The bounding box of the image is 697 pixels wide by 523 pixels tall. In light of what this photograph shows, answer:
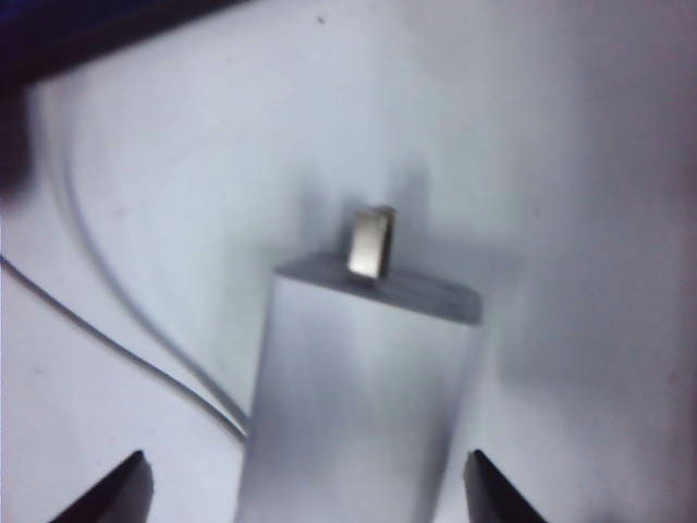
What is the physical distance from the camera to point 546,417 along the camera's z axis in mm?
132

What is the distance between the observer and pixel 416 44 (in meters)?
0.125

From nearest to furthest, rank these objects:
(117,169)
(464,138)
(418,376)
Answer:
(418,376) < (464,138) < (117,169)

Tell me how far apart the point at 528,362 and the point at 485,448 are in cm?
2.8

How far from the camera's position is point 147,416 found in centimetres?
16.4

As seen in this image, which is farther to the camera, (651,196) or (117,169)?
(117,169)

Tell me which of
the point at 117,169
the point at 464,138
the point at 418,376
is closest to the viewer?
the point at 418,376

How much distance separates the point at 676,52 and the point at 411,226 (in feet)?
0.238

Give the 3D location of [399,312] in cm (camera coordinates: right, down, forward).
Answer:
(0.9, 1.1, 9.9)

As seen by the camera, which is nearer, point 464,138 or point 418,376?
point 418,376

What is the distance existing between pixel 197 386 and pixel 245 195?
63 millimetres

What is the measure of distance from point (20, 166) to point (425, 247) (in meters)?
0.134

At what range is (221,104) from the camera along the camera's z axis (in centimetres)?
14.0

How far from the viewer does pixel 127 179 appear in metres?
0.152

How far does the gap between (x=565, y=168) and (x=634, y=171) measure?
0.015 meters

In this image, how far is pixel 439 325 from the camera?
0.323 feet

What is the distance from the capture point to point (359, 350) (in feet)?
0.337

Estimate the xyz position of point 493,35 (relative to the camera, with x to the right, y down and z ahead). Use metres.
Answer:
(0.034, -0.054, 0.120)

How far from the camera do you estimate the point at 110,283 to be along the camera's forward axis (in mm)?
159

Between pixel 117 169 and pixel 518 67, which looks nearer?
pixel 518 67

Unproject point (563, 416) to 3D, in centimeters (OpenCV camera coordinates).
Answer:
(5.5, 4.1, 13.1)

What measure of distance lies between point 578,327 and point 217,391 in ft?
0.351

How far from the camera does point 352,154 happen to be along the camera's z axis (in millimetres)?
133
